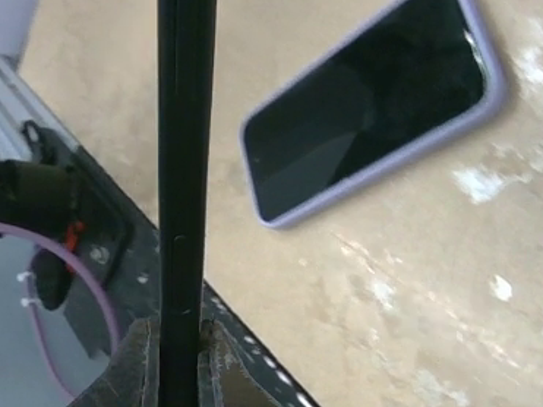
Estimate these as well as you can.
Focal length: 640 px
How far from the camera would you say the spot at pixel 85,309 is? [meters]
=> 0.510 m.
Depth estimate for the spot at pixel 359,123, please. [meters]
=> 0.330 m.
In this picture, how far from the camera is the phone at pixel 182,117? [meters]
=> 0.094 m.
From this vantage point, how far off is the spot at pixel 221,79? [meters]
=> 0.432 m.
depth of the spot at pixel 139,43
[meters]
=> 0.510 m.
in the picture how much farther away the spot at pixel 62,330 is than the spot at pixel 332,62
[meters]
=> 0.186 m.
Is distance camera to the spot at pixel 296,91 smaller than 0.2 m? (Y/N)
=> N.
